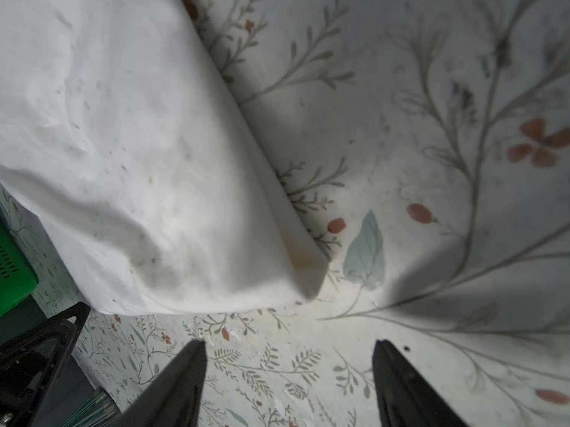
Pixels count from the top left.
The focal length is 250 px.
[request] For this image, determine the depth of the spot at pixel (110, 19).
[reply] 4.4 inches
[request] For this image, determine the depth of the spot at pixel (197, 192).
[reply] 4.5 inches
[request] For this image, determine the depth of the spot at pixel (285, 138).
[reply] 3.9 inches
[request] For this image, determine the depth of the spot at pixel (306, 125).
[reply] 3.6 inches
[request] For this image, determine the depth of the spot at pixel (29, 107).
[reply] 6.6 inches
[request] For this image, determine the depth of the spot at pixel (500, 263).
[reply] 3.0 inches
